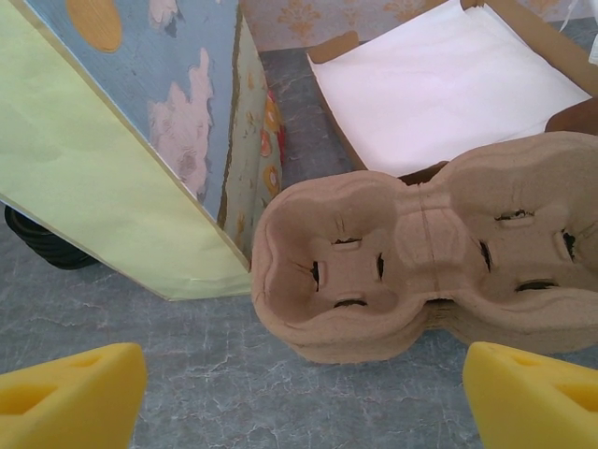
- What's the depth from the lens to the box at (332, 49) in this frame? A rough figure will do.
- 41 cm.
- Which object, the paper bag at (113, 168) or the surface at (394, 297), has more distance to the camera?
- The surface at (394, 297).
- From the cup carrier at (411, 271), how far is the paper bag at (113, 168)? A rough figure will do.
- 17 cm.
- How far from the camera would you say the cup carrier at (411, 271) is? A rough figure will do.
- 20 cm.
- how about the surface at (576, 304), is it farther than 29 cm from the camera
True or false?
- False.
